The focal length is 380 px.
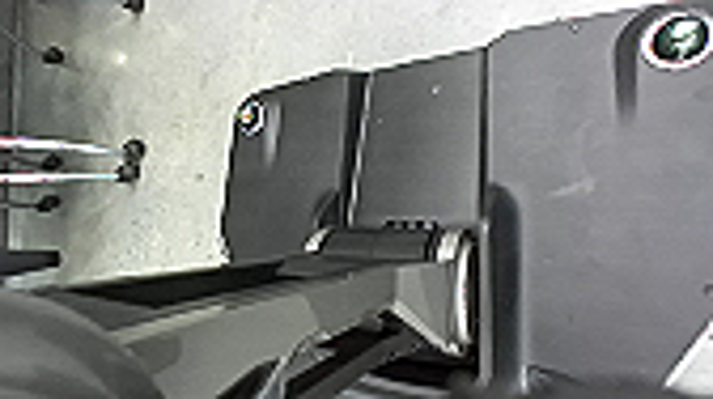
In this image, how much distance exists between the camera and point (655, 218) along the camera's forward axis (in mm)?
351

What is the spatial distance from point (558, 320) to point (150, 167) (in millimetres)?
1226

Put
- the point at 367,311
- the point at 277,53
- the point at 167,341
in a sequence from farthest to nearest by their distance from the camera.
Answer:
the point at 277,53 → the point at 367,311 → the point at 167,341

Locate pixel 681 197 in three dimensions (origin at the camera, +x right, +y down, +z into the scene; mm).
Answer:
(294, -2, 345)

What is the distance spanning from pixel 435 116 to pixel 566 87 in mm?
162

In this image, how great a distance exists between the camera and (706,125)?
34.2 cm

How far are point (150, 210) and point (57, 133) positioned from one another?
2.412 feet

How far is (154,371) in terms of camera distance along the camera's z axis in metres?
0.131

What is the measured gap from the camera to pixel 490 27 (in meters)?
0.714

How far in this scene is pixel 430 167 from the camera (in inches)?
19.66

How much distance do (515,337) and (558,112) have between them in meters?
0.236

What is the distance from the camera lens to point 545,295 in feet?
1.232

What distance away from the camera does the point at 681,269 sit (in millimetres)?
337

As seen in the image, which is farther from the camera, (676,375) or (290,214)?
(290,214)

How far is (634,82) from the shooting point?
373 millimetres

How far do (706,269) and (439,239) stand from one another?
0.741 feet

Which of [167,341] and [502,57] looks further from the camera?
[502,57]

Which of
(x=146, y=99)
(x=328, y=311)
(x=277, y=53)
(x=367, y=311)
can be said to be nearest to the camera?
(x=328, y=311)

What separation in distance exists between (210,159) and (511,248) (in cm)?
91.1

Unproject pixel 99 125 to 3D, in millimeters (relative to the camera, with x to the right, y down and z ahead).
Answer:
(-933, -273, 1395)

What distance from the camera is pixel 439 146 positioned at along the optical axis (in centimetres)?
50.1

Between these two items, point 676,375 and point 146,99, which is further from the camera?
point 146,99

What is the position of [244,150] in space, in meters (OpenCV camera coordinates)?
(-0.183, -0.081, 0.630)
